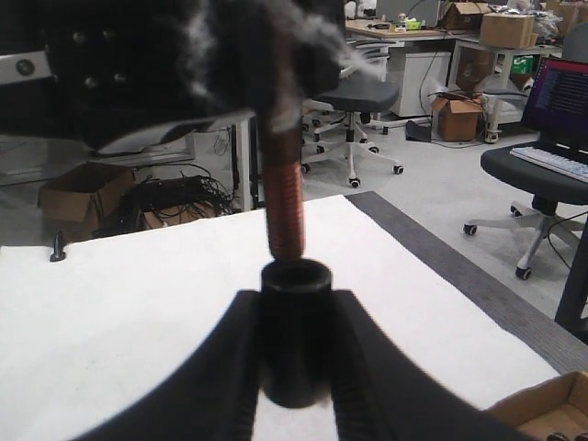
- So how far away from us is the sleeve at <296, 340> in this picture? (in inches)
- Roughly 4 inches.
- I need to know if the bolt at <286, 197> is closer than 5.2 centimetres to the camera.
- No.
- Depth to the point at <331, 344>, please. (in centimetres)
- Roughly 11 centimetres.
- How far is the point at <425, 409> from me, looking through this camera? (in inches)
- Roughly 3 inches.
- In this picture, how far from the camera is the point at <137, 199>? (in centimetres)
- Roughly 207 centimetres.
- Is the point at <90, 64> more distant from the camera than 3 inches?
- Yes.
